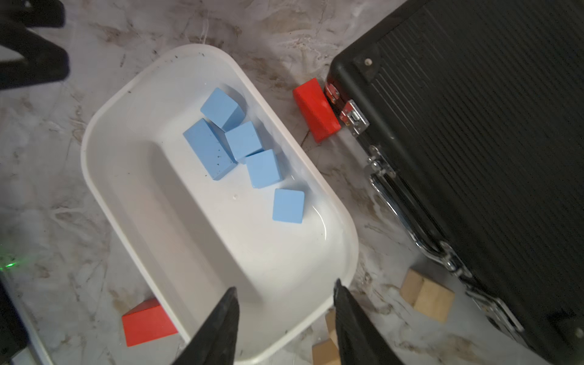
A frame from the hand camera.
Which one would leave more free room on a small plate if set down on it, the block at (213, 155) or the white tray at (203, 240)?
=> the block
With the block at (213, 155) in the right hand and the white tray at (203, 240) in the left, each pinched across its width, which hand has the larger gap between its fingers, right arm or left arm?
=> left arm
